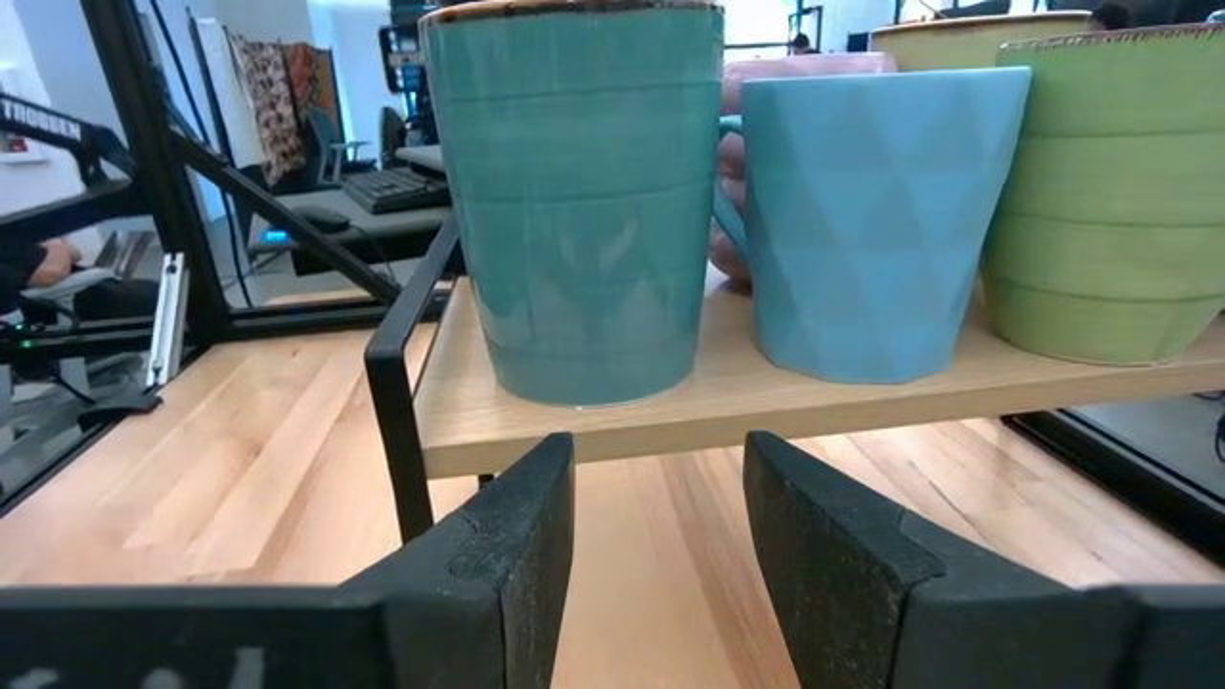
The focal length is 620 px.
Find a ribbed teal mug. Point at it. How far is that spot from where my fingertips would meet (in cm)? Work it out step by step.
Where the fingertips would meet: at (667, 453), depth ≈ 10.9 cm
Ribbed teal mug: at (577, 192), depth ≈ 17.8 cm
Forward = object depth - fingertip depth = 17.8 - 10.9 = 6.9 cm
Right of the fingertips ≈ -1.9 cm
Down from the fingertips ≈ -6.3 cm
Straight-line distance = √(forward² + right² + down²) = √(6.9² + (-1.9)² + (-6.3)²) = 9.5 cm
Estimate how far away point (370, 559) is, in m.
0.353
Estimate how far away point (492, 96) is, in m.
0.169
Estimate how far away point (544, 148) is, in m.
0.172
